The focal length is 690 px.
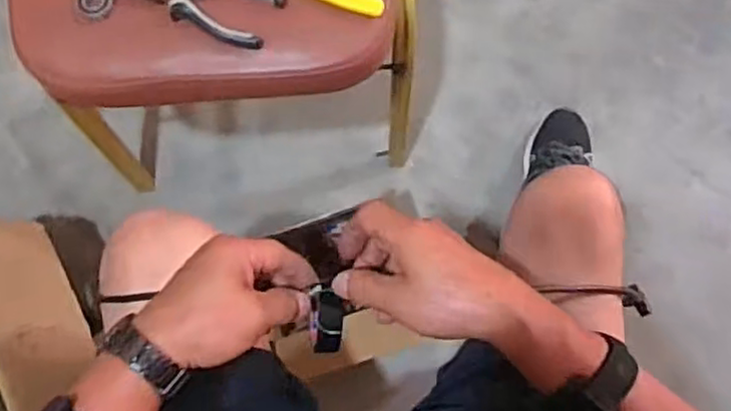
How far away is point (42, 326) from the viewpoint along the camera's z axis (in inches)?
32.00

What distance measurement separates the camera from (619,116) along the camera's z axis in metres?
1.096

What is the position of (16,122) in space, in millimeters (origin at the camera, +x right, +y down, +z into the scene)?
(-571, -136, 1140)

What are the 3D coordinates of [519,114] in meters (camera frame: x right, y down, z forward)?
(0.244, -0.144, 1.088)

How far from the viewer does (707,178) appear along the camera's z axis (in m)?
1.083

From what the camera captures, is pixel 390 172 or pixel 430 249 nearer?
pixel 430 249

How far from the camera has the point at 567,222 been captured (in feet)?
1.964

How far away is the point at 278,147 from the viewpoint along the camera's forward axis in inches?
42.30

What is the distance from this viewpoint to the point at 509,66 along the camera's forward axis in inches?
44.38

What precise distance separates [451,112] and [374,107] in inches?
5.01

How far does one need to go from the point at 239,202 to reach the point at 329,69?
442 mm

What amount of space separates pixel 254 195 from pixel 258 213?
2.7 cm

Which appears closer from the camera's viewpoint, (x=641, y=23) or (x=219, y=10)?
(x=219, y=10)

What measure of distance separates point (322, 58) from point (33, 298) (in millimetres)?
450

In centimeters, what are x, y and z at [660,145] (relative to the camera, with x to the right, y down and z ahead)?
(47.1, -9.5, 109.5)

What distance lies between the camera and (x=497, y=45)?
44.62 inches

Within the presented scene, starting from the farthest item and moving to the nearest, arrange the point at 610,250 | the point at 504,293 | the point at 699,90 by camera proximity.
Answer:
the point at 699,90
the point at 610,250
the point at 504,293

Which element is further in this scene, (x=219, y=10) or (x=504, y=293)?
(x=219, y=10)

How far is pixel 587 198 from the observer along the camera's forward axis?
0.607m

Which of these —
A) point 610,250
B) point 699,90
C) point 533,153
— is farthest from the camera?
point 699,90

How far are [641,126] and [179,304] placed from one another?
0.882m

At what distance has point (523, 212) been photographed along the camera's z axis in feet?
2.024

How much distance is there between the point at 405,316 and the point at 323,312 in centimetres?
7.5
